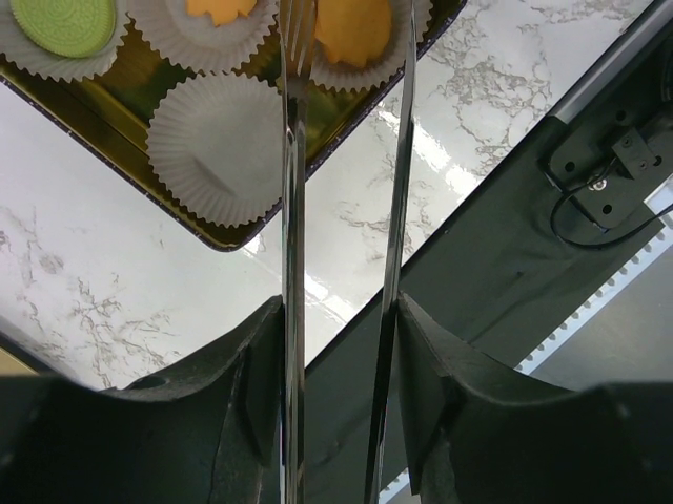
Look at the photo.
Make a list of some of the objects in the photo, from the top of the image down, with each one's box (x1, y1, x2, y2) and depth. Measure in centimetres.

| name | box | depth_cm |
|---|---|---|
| white paper cupcake liner | [0, 0, 129, 82] | 19.1 |
| white paper cupcake liner | [129, 0, 278, 72] | 19.5 |
| white paper cupcake liner | [311, 0, 432, 91] | 20.3 |
| dark baking tray | [0, 0, 465, 251] | 20.9 |
| green round mooncake | [11, 0, 117, 58] | 19.8 |
| orange flower-shaped mooncake | [315, 0, 392, 68] | 20.3 |
| white paper cupcake liner | [147, 74, 283, 227] | 21.7 |

